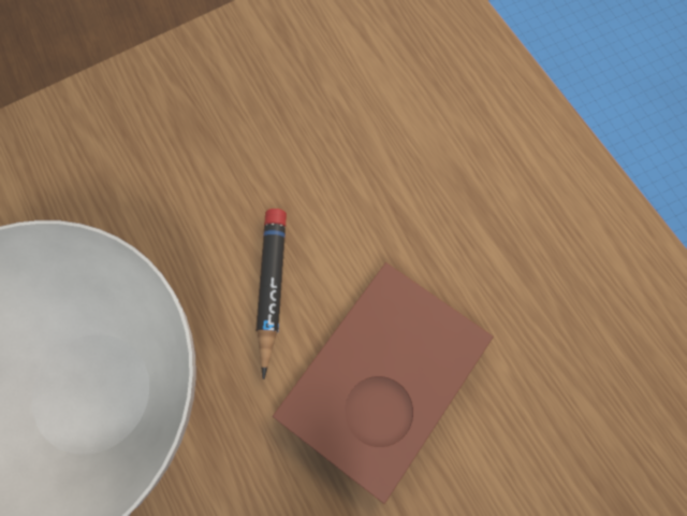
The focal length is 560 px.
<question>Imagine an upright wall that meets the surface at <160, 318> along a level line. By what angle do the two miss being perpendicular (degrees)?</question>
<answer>56</answer>
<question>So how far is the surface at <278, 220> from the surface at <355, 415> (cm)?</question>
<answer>13</answer>
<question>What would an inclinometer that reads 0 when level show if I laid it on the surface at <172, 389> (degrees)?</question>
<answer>52</answer>
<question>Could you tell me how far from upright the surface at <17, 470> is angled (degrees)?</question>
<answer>41</answer>
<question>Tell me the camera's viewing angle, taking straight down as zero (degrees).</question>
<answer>17</answer>
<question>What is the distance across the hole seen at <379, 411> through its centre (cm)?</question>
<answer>4</answer>
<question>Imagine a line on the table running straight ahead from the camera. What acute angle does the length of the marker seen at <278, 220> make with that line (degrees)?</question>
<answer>2</answer>
